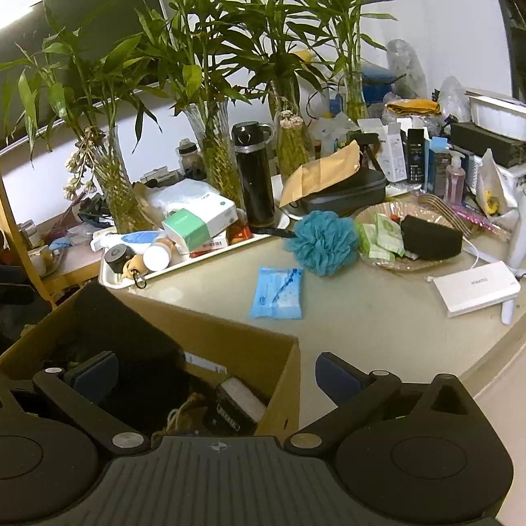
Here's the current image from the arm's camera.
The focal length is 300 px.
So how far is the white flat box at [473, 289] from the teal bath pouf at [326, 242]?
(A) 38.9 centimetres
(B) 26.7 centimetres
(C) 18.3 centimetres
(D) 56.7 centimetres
B

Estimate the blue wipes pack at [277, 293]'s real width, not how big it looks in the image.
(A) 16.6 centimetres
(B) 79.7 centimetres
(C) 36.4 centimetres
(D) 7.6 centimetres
D

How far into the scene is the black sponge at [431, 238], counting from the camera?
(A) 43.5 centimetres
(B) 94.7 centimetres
A

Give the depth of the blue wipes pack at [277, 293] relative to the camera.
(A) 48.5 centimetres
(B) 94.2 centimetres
A

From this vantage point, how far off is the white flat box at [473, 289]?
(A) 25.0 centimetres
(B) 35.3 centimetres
B

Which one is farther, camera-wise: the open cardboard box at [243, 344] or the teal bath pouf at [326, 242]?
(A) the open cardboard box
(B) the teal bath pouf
B

